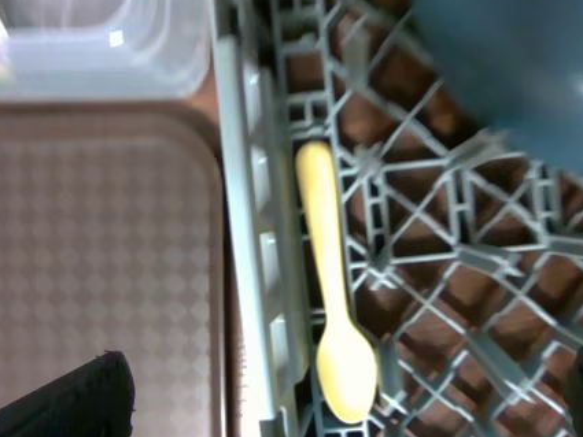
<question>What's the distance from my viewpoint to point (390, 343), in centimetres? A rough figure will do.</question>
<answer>27 centimetres.</answer>
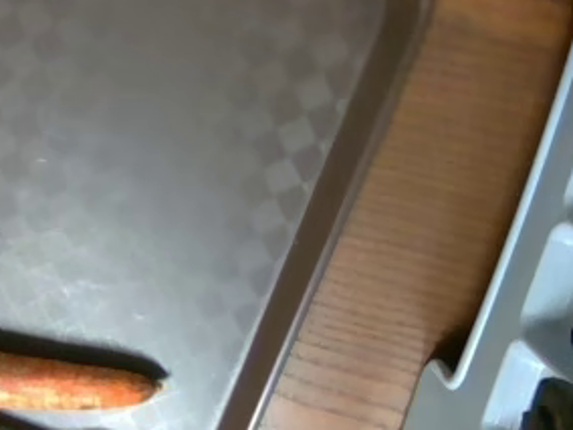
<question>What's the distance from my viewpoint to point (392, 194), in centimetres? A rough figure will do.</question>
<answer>27 centimetres.</answer>
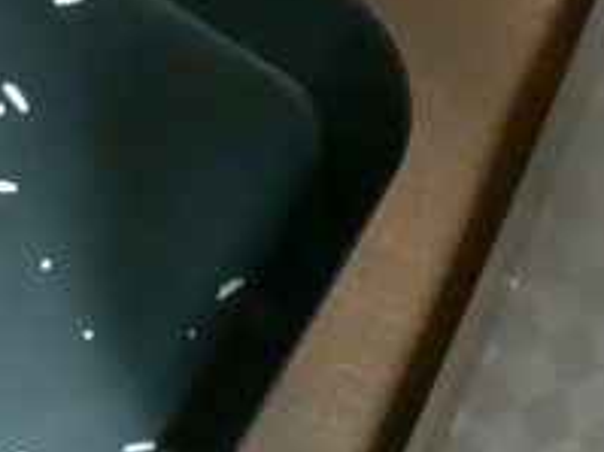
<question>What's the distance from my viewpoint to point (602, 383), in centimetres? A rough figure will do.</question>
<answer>24 centimetres.</answer>
